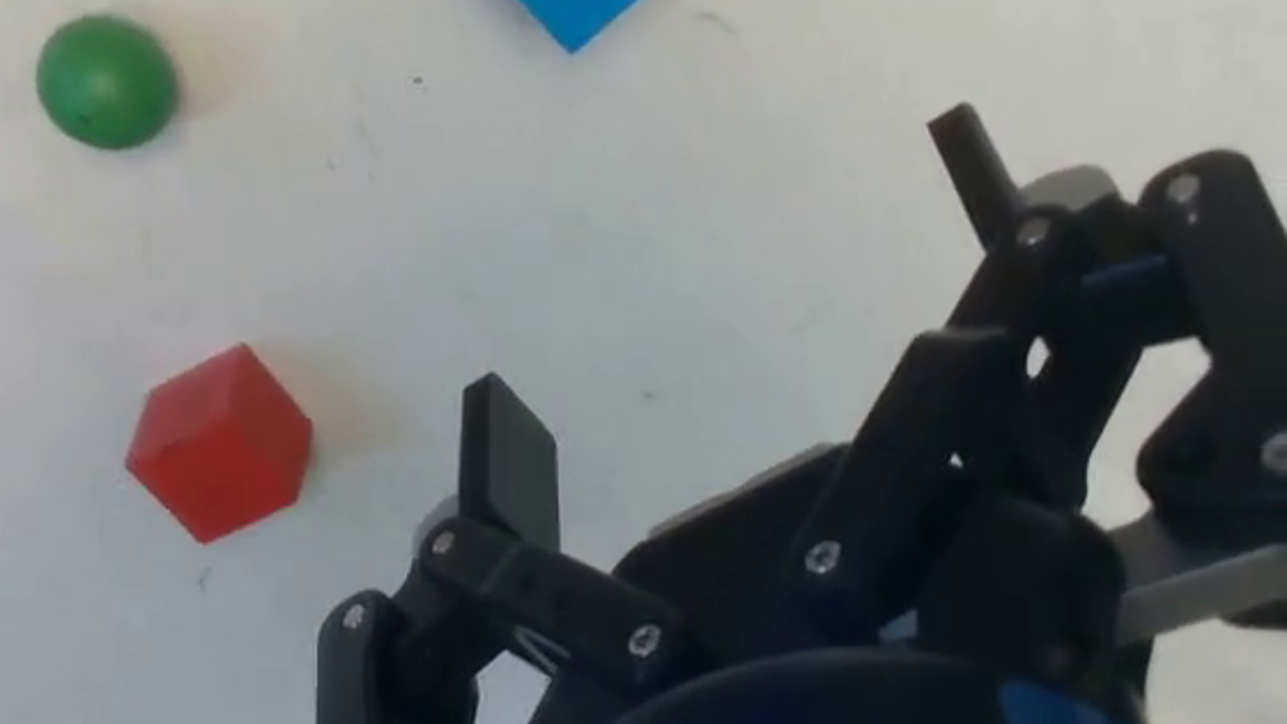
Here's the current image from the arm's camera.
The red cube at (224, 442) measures 6.8 centimetres across.
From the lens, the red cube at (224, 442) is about 53.6 centimetres away.
